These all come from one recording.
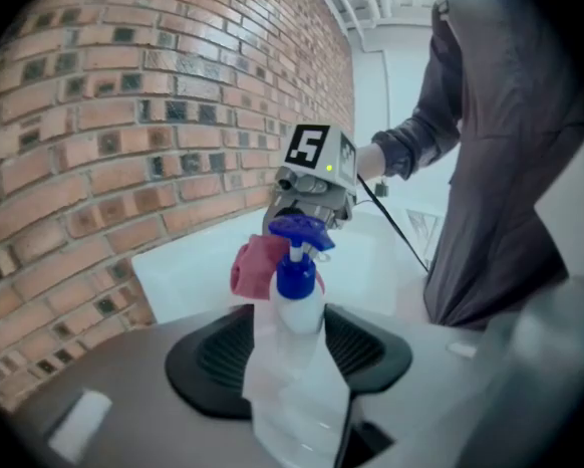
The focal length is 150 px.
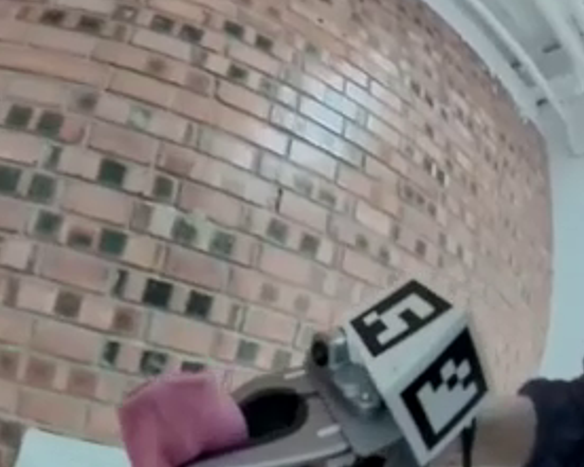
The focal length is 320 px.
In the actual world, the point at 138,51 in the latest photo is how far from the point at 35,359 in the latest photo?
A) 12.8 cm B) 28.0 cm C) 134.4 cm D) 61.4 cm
D
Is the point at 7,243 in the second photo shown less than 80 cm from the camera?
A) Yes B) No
A
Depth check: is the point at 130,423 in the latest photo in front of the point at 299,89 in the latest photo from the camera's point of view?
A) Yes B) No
A
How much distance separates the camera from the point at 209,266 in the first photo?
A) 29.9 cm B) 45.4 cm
A
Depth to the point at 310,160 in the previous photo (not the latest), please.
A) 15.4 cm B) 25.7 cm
A
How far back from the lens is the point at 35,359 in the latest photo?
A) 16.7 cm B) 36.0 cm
B
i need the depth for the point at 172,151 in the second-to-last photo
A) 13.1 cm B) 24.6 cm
B
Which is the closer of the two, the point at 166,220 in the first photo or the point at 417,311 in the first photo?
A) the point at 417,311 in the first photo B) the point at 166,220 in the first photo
A
